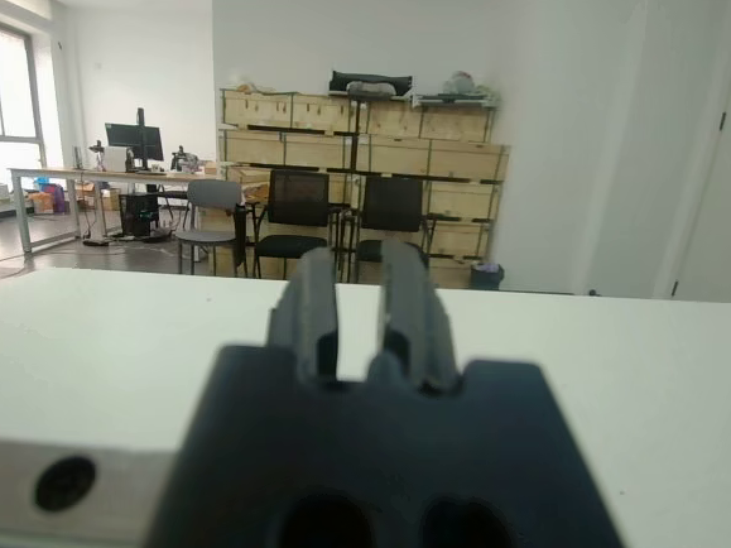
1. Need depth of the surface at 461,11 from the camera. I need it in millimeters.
About 2701mm.
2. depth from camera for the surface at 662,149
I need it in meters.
2.166m or so.
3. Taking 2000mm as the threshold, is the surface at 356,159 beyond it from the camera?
Yes
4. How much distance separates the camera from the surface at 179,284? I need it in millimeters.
The camera is 577mm from the surface at 179,284.
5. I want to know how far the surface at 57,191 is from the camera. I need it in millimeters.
That's 4453mm.
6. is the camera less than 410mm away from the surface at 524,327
No
